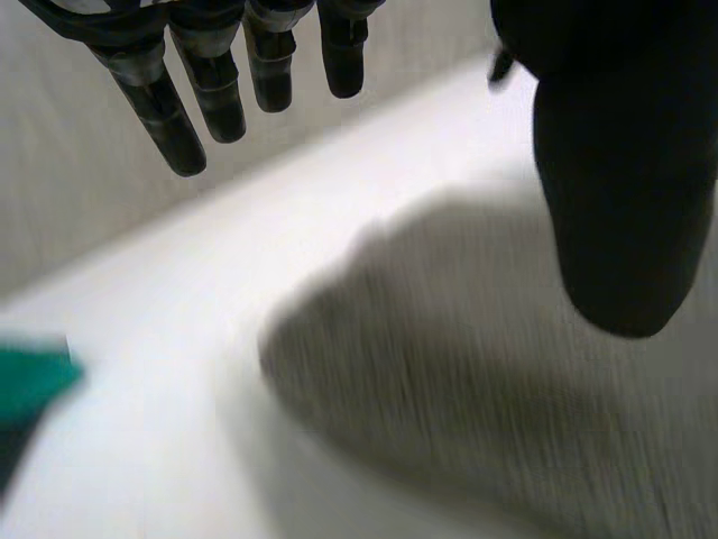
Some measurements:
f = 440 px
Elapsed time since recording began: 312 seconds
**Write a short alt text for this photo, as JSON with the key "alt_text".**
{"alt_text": "Blurry view from a robot hand over a pale surface with a soft-looking grey-brown item on it"}

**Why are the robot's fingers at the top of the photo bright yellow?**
They aren't yellow; the fingers are black.

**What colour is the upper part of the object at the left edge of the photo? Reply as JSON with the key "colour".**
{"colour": "teal green"}

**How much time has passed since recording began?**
312 seconds have passed since recording began.

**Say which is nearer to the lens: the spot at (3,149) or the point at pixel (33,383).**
the point at pixel (33,383)

